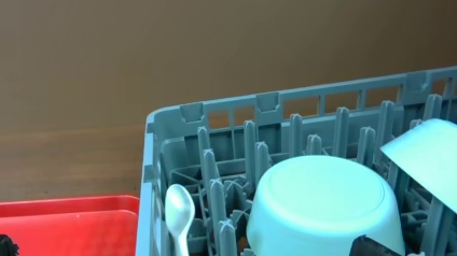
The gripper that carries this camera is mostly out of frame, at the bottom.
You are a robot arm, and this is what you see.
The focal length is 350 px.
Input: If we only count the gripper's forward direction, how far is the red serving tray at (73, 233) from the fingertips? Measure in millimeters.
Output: 234 millimeters
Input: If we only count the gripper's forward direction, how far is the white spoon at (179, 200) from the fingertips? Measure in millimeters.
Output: 198 millimeters
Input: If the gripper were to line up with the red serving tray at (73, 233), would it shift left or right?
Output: left
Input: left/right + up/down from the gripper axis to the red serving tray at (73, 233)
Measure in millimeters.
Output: left by 124 millimeters, then down by 205 millimeters
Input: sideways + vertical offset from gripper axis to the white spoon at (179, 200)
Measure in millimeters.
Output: left by 4 millimeters, then down by 131 millimeters
